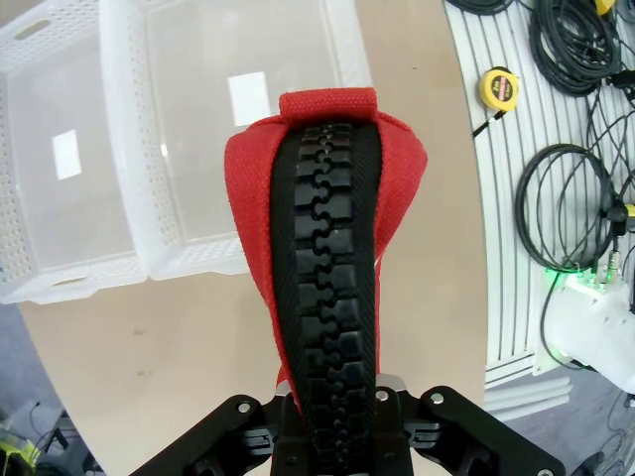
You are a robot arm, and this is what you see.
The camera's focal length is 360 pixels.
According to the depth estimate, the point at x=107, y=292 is 36.2 cm from the camera.
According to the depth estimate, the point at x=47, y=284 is 30.0 cm from the camera.
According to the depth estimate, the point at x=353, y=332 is 8.1 cm from the camera.
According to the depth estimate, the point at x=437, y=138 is 34.6 cm from the camera.
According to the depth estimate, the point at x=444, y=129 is 34.4 cm from the camera.
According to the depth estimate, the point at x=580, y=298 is 48.5 cm from the camera.
